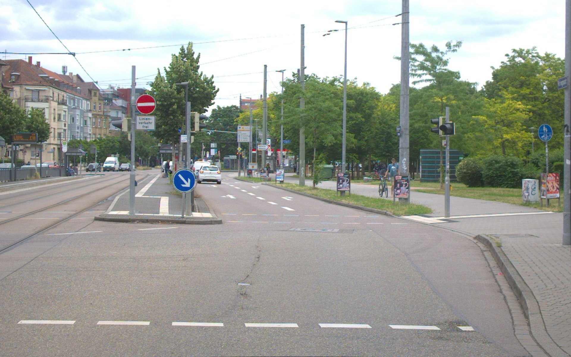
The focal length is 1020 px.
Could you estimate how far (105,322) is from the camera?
32.2 ft

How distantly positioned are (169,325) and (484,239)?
14811 millimetres

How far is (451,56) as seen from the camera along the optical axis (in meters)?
58.6

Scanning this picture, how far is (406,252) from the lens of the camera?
65.2ft

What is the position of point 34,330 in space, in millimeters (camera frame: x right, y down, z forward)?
(-2246, 1398, 9193)

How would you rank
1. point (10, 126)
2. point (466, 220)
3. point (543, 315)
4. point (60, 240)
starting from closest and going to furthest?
point (543, 315) < point (60, 240) < point (466, 220) < point (10, 126)

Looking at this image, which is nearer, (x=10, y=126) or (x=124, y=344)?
(x=124, y=344)

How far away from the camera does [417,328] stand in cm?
1016

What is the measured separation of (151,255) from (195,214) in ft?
45.7

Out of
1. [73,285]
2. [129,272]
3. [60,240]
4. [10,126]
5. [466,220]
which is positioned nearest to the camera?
[73,285]

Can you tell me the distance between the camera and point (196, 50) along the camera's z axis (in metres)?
44.7

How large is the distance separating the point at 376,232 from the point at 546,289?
541 inches

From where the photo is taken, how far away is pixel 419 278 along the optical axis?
48.9ft

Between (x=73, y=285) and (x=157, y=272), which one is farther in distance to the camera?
(x=157, y=272)

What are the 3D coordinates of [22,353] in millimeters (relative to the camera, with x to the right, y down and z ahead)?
(-2085, 1417, 8125)

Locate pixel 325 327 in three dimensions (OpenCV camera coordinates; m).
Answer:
(0.41, 1.48, 9.90)

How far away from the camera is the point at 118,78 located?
30.8 m

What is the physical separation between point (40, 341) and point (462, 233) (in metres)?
18.4

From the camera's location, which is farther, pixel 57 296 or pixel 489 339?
pixel 57 296

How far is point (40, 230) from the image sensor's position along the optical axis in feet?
77.6

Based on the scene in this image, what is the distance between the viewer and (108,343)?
8.60 m

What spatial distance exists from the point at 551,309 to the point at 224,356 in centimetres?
432

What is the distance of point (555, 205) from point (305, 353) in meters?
28.4
